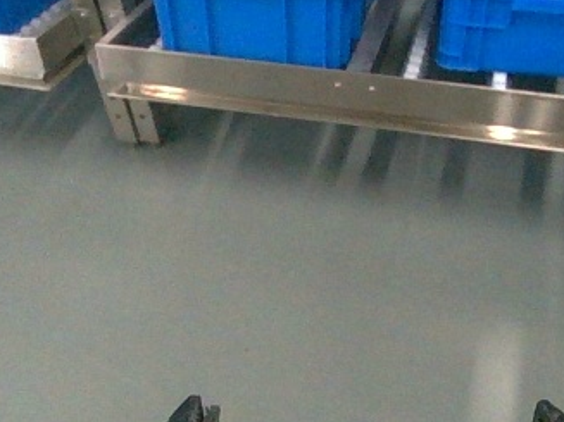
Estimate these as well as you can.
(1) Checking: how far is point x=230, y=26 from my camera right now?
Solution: 1.18 metres
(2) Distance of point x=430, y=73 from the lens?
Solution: 1.27 metres
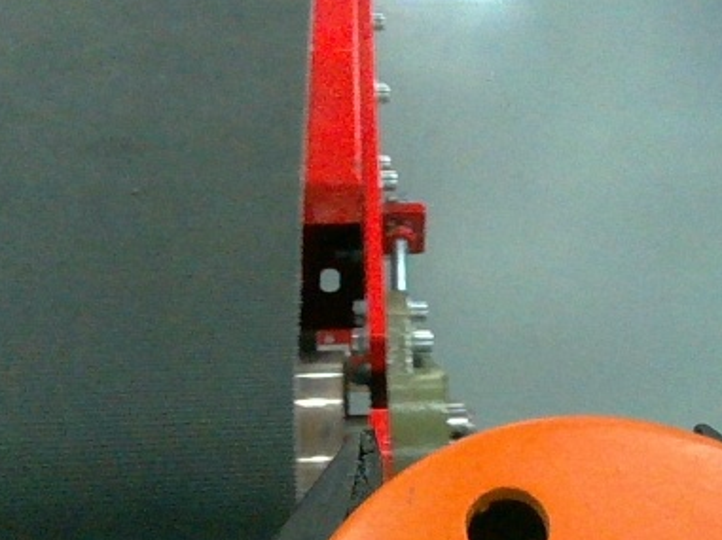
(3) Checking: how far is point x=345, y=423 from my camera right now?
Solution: 0.28 metres
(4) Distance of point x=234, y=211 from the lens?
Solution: 0.39 metres
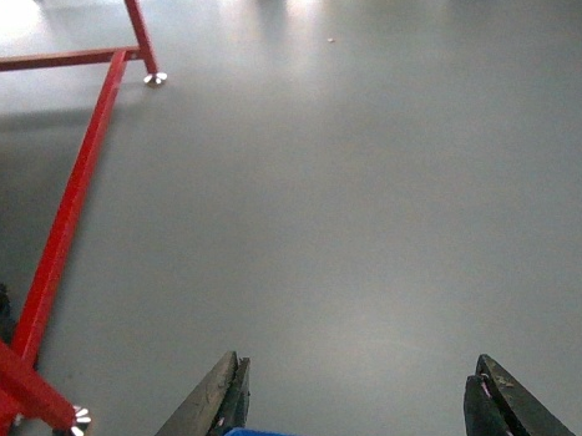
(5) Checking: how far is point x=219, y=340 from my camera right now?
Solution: 1.17 metres
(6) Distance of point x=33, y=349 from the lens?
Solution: 1.05 metres
